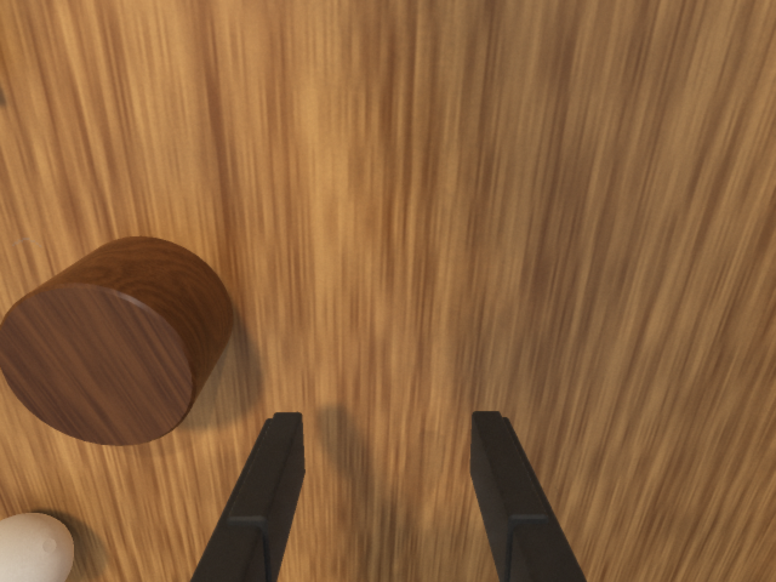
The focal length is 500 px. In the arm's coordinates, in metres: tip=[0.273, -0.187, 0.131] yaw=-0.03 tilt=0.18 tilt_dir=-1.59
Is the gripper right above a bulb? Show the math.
Bulb: at (34, 548)
Where the gripper would land: (386, 368)
Error right in the image ~ -0.115 m
Error up in the image ~ -0.055 m
Image right, in the arm's axes = (cos(yaw), sin(yaw)) = (cos(-0.03), sin(-0.03)) = (1.000, -0.030)
Image up, in the arm's axes = (-sin(yaw), cos(yaw)) = (0.030, 1.000)
Move = error right * image right + error up * image up = -0.115 * (1.000, -0.030) + (-0.055) * (0.030, 1.000) = (-0.117, -0.052) m
New position = tip + move = (0.273, -0.187) + (-0.117, -0.052) = (0.156, -0.239) m
Distance to move = sqrt((-0.117)**2 + (-0.052)**2) = 0.128 m
Lined up (within 0.02 m)? 0.128 >= 0.02, so no
